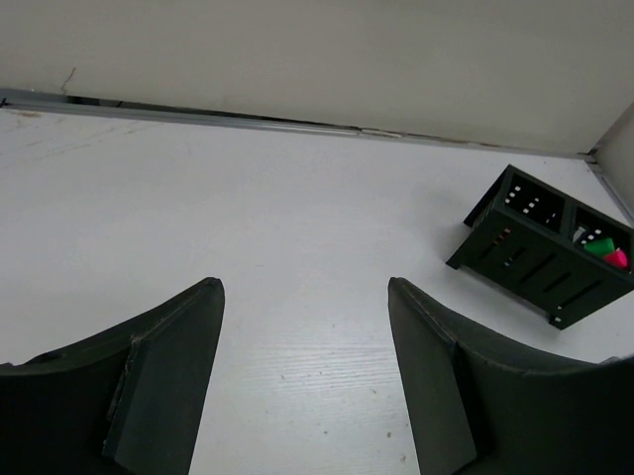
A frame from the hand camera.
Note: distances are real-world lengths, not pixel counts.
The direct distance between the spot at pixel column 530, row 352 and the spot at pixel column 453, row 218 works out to 587 mm.
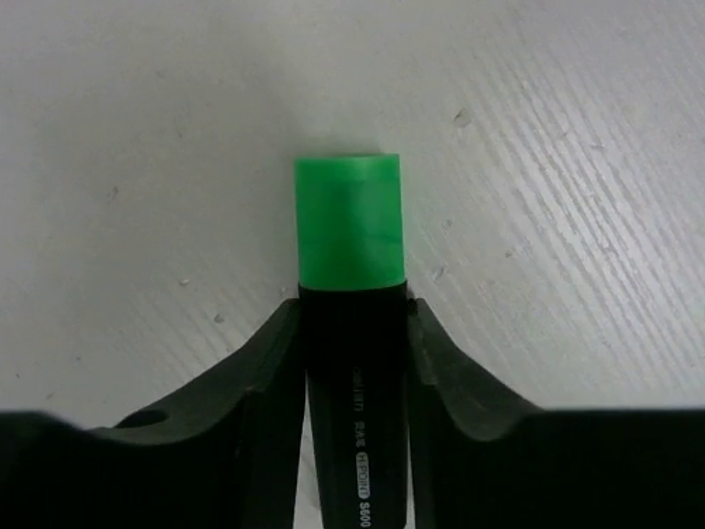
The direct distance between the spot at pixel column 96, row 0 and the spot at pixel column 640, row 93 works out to 138 mm.
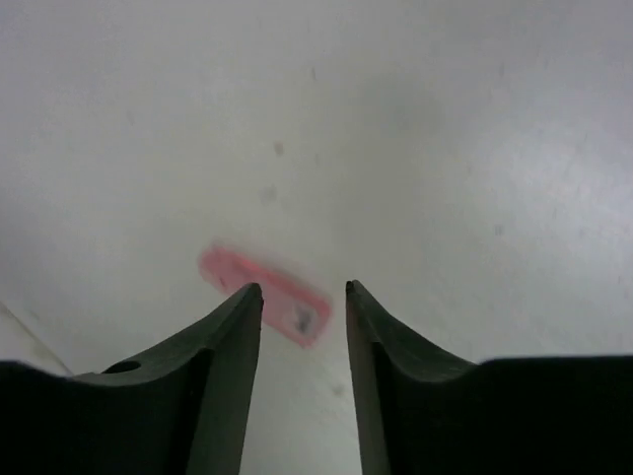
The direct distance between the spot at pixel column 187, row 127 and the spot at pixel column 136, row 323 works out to 131 mm.
